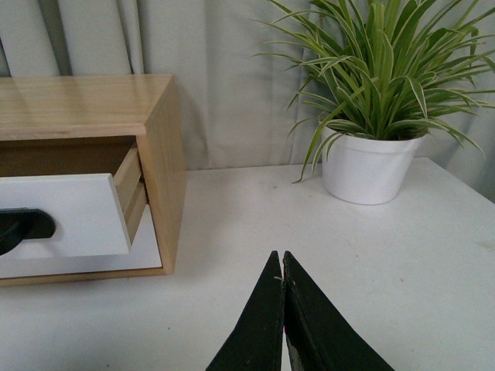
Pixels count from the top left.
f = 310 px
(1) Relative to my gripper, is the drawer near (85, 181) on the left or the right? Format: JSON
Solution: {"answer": "left"}
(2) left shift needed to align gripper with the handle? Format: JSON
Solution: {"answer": true}
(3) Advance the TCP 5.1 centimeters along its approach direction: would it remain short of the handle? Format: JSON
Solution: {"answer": true}
